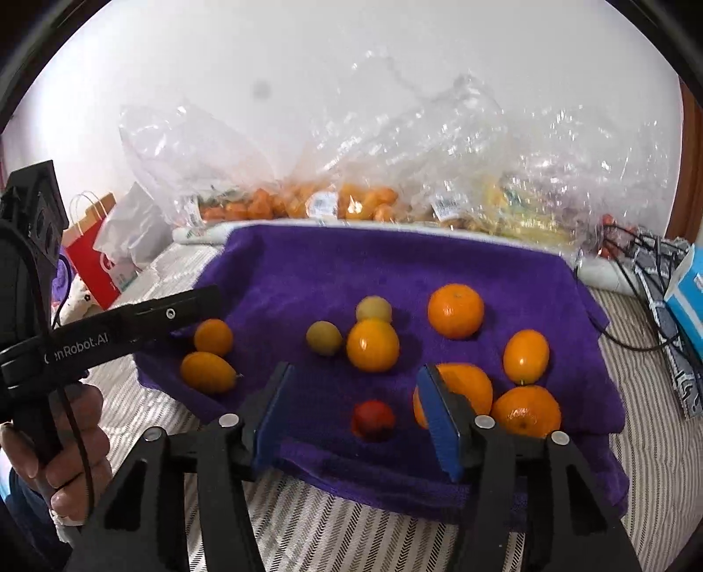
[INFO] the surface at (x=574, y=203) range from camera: 18.7 centimeters
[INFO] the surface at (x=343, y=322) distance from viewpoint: 21.5 centimeters
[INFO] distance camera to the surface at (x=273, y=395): 8.9 centimeters
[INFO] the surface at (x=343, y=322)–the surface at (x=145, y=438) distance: 16.9 centimeters
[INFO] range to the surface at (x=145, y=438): 5.6 centimeters
